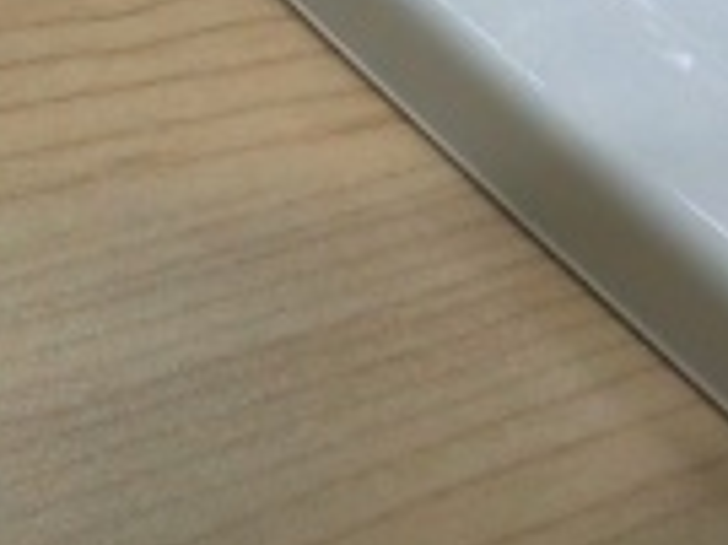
The surface at (x=595, y=196) is less than 5 cm from camera, true? Return a boolean.
Answer:
False
The surface at (x=337, y=83): more than 5 cm from the lens or not? Return a boolean.
Answer:
True
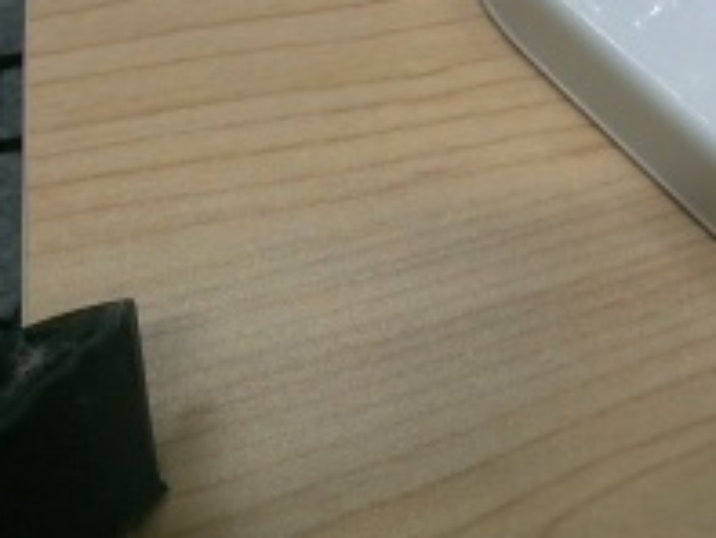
The surface at (x=536, y=314) is less than 4.4 cm from camera, true? Return a boolean.
Answer:
False
The surface at (x=288, y=194): more than 5 cm from the lens or not? Return a boolean.
Answer:
True
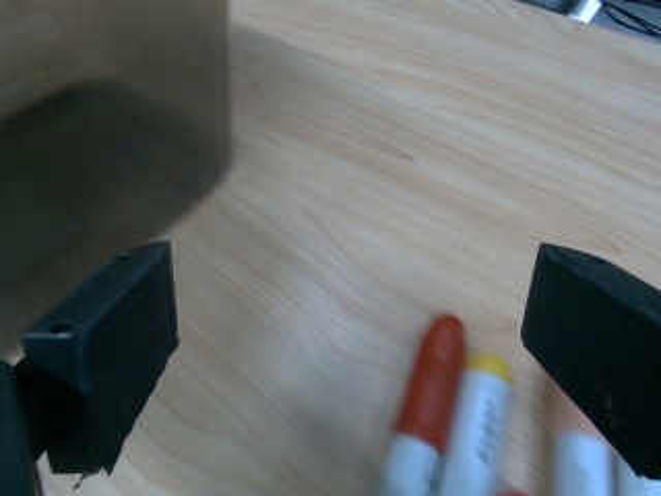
The surface at (x=540, y=387) is less than 7 cm from camera, true? Return a boolean.
Answer:
False
The surface at (x=428, y=168): more than 30 cm from the lens or not? Return a boolean.
Answer:
False
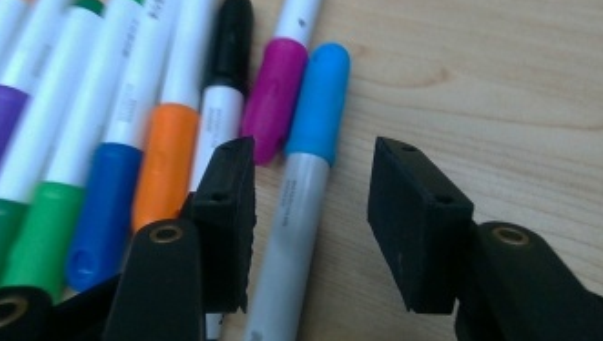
The surface at (x=403, y=320) is less than 20 cm from camera, true? Return a boolean.
Answer:
True
The surface at (x=379, y=126): more than 30 cm from the lens or not? Return a boolean.
Answer:
False
